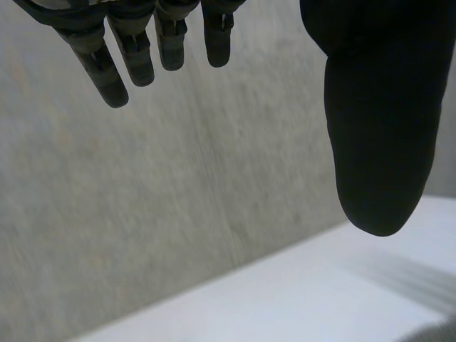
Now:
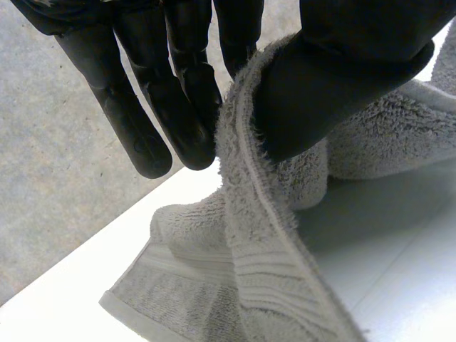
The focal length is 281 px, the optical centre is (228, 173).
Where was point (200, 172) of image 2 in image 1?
[236, 291]
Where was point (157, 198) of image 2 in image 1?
[190, 303]
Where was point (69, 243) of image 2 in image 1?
[99, 320]
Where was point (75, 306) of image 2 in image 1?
out of view
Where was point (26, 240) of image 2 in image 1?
[66, 306]
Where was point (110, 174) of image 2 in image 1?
[157, 267]
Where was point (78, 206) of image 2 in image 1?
[120, 288]
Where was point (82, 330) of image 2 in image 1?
out of view
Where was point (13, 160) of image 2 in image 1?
[88, 234]
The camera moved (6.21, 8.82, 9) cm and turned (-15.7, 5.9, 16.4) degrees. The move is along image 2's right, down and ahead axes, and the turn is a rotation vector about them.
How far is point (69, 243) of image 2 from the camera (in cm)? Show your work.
Match in image 1: (99, 320)
Lens distortion: small
Without the rotation = (99, 320) rotated by (15.7, -5.9, -16.4) degrees = (114, 268)
Shift in x = 114 - 69 = 45 px
Pixels from centre = 114 - 228 = -114 px
Depth = (focal length * move right - pixels from centre * move ahead) / shift = (281 * 6.21 - (-114) * 9) / 45 = (1745.01 - (-1026)) / 45 = 2771.01 / 45 = 61.6 cm
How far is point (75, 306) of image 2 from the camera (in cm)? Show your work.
Match in image 1: out of view, so can't triangulate
Depth by eye ≈ 44.7 cm
